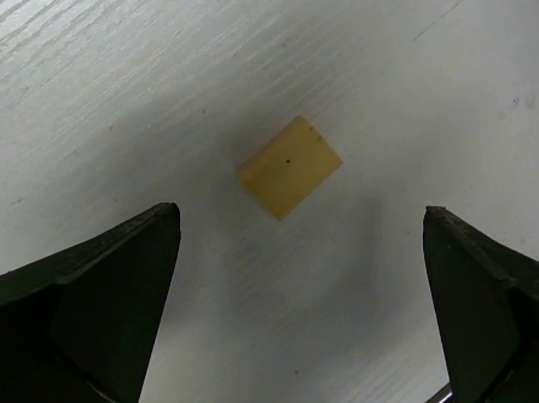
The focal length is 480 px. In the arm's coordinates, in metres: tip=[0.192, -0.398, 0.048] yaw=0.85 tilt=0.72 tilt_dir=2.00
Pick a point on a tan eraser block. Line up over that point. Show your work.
Tan eraser block: at (296, 161)
Where the gripper would land: (281, 196)
Error right in the image ≈ 0.006 m
Error up in the image ≈ 0.013 m
Image right, in the arm's axes = (cos(yaw), sin(yaw)) = (cos(0.85), sin(0.85)) = (0.660, 0.751)
Image up, in the arm's axes = (-sin(yaw), cos(yaw)) = (-0.751, 0.660)
Move = error right · image right + error up · image up = 0.006 · (0.660, 0.751) + 0.013 · (-0.751, 0.660) = (-0.006, 0.013) m
New position = tip + move = (0.192, -0.398) + (-0.006, 0.013) = (0.186, -0.385) m
Length of the move = √((-0.006)² + 0.013²) = 0.014 m
Lined up to begin with (within 0.02 m)? 0.014 < 0.02, so yes
